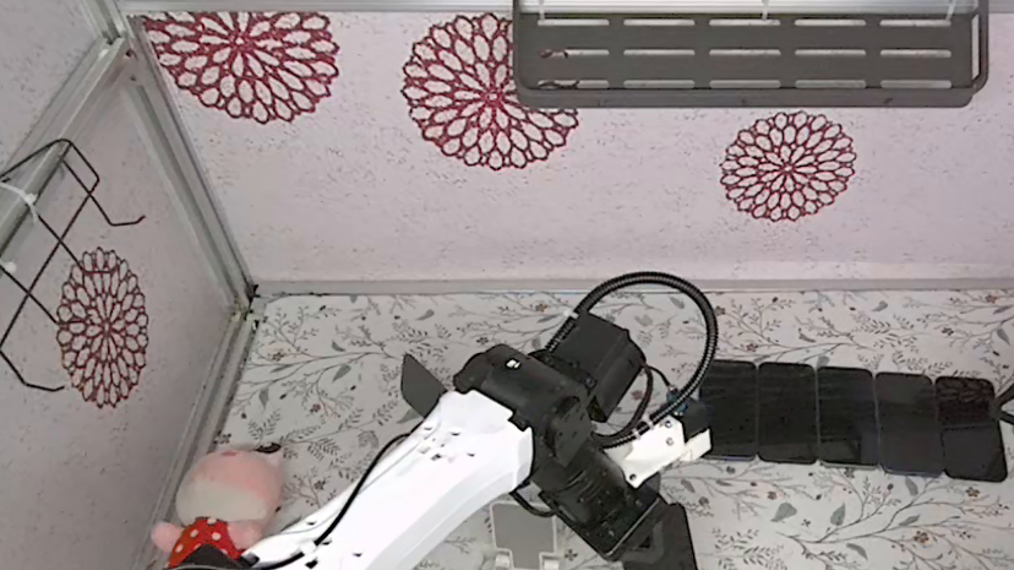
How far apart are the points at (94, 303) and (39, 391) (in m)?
0.232
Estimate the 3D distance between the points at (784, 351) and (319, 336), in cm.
60.5
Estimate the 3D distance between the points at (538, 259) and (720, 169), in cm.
28.1
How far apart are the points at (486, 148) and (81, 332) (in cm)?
48.8
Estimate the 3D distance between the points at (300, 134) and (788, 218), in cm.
62.4
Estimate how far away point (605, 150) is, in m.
1.120
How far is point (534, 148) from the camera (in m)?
1.122
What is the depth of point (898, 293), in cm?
124.0
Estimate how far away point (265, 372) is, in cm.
115.9
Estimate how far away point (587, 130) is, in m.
1.101
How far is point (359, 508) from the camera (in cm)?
50.7
